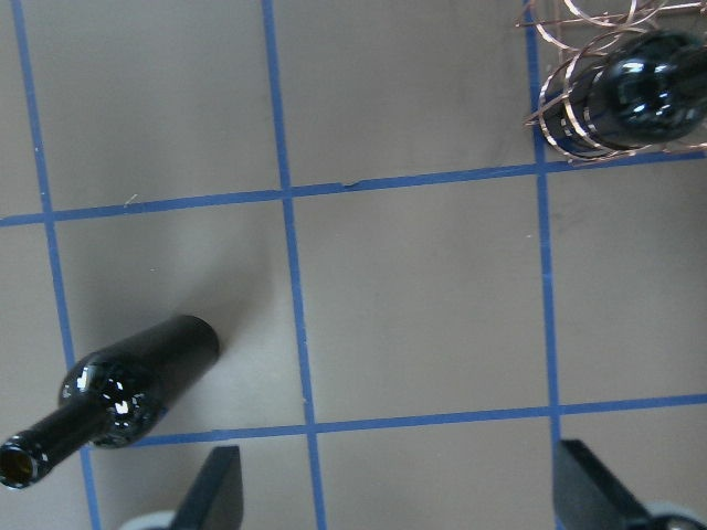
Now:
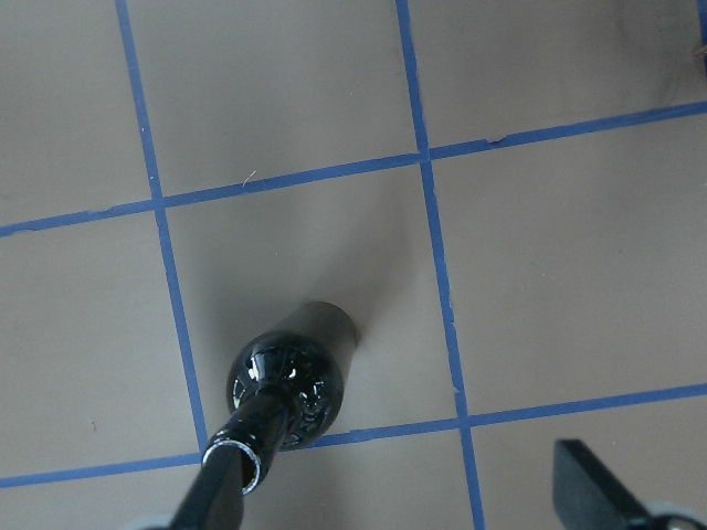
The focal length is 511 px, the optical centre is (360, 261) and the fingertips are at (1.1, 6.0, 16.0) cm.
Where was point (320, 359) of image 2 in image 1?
[144, 376]
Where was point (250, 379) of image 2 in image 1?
[76, 387]
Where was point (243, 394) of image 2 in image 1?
[68, 400]
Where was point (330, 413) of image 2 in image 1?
[151, 418]
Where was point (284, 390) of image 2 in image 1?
[101, 400]
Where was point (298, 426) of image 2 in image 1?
[113, 430]
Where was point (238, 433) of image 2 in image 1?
[26, 440]
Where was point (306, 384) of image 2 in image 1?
[127, 396]
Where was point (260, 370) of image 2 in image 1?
[86, 380]
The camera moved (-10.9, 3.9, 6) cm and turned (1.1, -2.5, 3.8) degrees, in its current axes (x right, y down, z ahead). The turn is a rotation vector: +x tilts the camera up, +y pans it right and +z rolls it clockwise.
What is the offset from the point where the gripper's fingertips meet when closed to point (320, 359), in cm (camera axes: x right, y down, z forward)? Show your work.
Same point in image 1: (144, 376)
Lens distortion: small
With the camera's turn undone = (144, 376) rotated by (-1.1, 2.5, -3.8) degrees = (177, 397)
Parallax in x = 177 - 320 = -143 px
Pixels from centre = 177 - 360 = -183 px
Depth = (focal length · move right - pixels from centre · move ahead) / parallax = (511 · (-10.9) - (-183) · 6) / (-143) = (-5569.9 - (-1098)) / (-143) = -4471.9 / (-143) = 31.3 cm
Right of the camera = (x - centre x) · depth / focal length = (320 - 360) · 31.3 / 511 = -2.5 cm
Down from the camera = (y - centre y) · depth / focal length = (359 - 261) · 31.3 / 511 = 6.0 cm
From the fingertips = (right, down, depth) - fingertips = (-2.5, 6.0, 31.3) - (1.1, 6.0, 16.0) = (-3.6, 0.0, 15.3) cm
Between the fingers? no
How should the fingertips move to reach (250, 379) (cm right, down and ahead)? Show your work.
Same point in image 1: (76, 387)
Lens distortion: small
With the camera's turn undone = (76, 387) rotated by (-1.1, 2.5, -3.8) degrees = (112, 412)
Parallax in x = 112 - 250 = -138 px
Pixels from centre = 112 - 360 = -248 px
Depth = (focal length · move right - pixels from centre · move ahead) / parallax = (511 · (-10.9) - (-248) · 6) / (-138) = (-5569.9 - (-1488)) / (-138) = -4081.9 / (-138) = 29.6 cm
Right of the camera = (x - centre x) · depth / focal length = (250 - 360) · 29.6 / 511 = -6.4 cm
Down from the camera = (y - centre y) · depth / focal length = (379 - 261) · 29.6 / 511 = 6.8 cm
From the fingertips = (right, down, depth) - fingertips = (-6.4, 6.8, 29.6) - (1.1, 6.0, 16.0) = (-7.5, 0.8, 13.6) cm
Between the fingers? no
